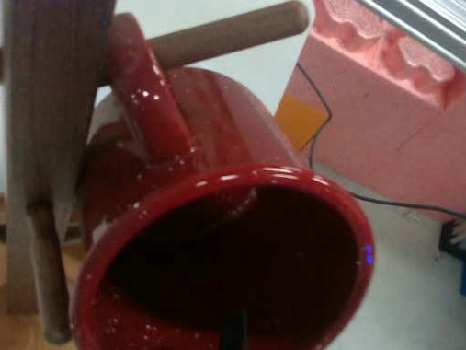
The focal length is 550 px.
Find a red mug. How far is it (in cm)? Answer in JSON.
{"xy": [209, 223], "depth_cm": 26.8}
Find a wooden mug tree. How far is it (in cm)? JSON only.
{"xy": [48, 66], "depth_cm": 14.2}
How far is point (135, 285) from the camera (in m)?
0.236
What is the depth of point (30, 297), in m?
0.335
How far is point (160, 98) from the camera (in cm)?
15.8
